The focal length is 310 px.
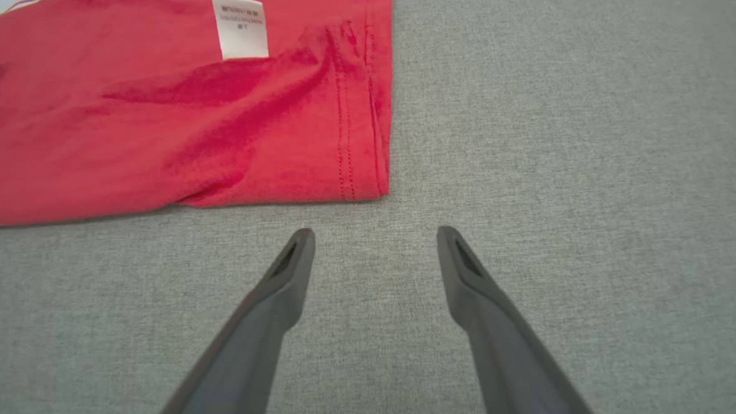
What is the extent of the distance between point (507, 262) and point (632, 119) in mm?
119

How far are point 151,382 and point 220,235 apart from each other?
2.92 inches

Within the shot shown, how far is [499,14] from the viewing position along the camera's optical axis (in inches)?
8.40

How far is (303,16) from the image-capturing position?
0.217m

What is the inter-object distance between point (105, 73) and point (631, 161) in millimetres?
336

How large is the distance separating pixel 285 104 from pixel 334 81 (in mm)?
30

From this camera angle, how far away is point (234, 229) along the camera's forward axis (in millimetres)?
157

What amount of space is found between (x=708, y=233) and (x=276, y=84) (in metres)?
0.239

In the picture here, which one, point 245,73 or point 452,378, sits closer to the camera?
point 452,378

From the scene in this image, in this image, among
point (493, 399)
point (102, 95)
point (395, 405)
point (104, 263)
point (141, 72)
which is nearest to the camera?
point (493, 399)

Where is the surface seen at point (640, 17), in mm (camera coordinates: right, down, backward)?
(194, -135, -212)

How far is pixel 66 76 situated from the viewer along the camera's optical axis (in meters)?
0.206

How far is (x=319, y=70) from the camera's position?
16.8cm

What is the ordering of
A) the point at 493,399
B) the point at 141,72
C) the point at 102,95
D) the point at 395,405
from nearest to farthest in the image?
the point at 493,399 < the point at 395,405 < the point at 102,95 < the point at 141,72

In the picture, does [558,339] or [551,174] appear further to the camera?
[551,174]

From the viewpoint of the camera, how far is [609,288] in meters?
0.143

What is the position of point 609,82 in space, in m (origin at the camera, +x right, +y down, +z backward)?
(0.149, -0.077, -0.187)

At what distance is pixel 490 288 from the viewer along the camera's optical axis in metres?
0.078

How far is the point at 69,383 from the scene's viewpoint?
0.448ft

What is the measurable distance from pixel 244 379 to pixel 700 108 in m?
0.273

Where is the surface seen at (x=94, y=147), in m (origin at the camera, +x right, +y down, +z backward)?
(-0.159, -0.035, -0.171)

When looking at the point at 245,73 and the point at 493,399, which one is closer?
the point at 493,399

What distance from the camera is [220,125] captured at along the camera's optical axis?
0.162m
